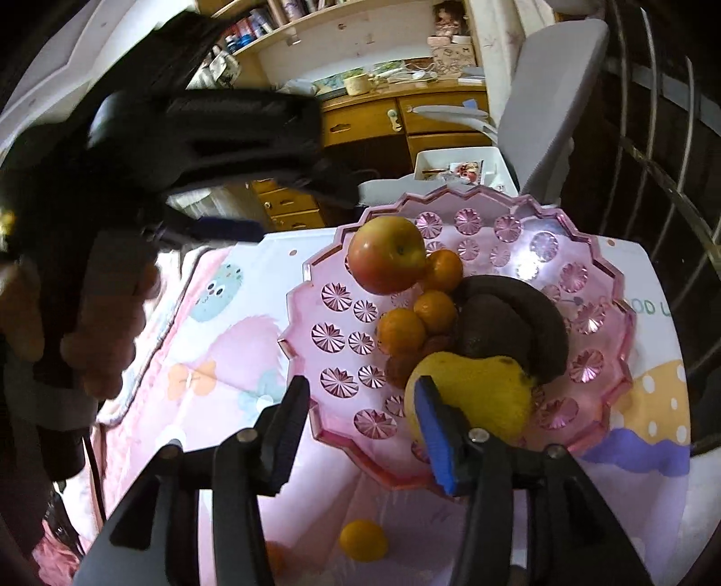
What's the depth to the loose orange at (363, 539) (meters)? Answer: 0.135 meters
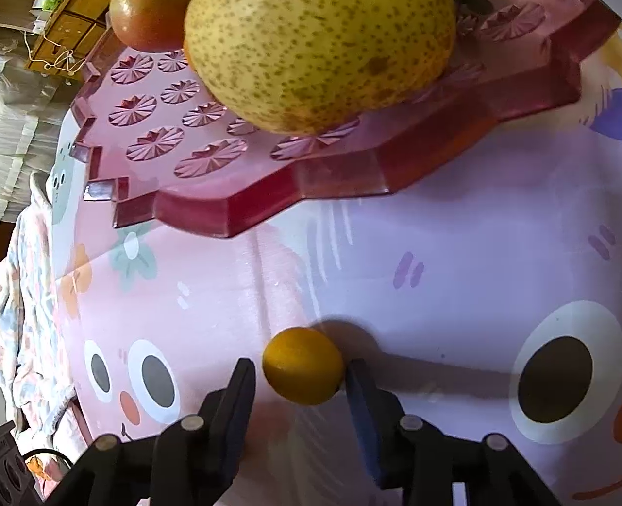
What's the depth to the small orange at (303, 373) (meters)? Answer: 0.105 meters
